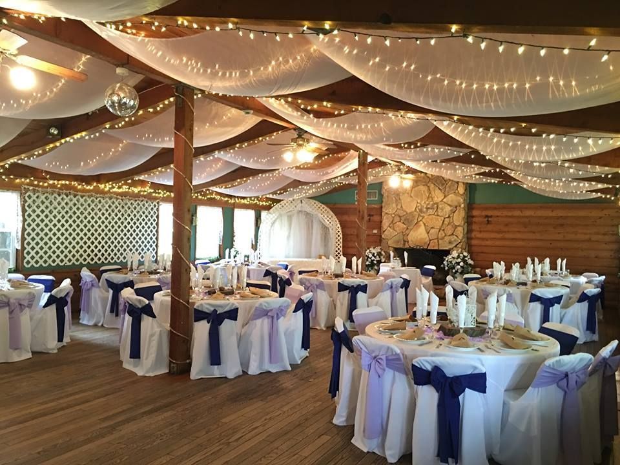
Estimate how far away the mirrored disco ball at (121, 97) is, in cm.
365.6
